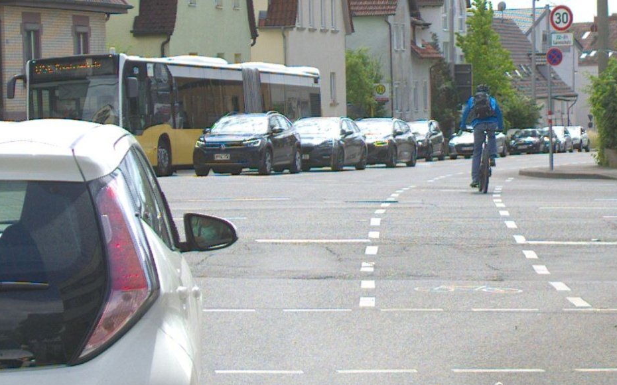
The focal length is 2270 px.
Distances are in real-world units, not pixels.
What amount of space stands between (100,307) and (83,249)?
8.3 inches

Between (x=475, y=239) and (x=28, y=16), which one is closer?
(x=475, y=239)

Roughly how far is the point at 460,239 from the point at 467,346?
1056 centimetres

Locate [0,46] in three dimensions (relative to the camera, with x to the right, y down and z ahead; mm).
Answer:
(-8243, -3878, 60753)

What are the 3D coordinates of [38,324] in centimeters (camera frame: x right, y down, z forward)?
(-77, 38, 652)

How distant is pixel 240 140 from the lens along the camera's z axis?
52840 millimetres

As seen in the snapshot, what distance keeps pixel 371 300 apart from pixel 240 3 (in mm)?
61297

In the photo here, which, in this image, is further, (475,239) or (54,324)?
(475,239)

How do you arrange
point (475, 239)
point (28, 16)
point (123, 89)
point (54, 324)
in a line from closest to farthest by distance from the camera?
point (54, 324) < point (475, 239) < point (123, 89) < point (28, 16)

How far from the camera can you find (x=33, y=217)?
21.7ft

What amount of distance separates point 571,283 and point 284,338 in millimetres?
5830

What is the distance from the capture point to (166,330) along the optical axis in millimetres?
6608

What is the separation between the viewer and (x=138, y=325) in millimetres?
6597

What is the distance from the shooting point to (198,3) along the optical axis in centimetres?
7398

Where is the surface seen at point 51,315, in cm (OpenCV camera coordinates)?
(-74, 35, 652)

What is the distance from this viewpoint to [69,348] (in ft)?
21.4

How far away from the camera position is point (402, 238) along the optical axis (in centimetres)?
2486

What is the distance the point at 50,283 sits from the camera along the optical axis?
6.60 m

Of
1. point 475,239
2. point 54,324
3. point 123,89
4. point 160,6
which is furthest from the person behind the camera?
point 160,6

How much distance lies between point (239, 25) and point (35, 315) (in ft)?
237

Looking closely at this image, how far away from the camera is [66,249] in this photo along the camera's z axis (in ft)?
21.7

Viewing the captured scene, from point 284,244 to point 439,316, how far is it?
7259 mm
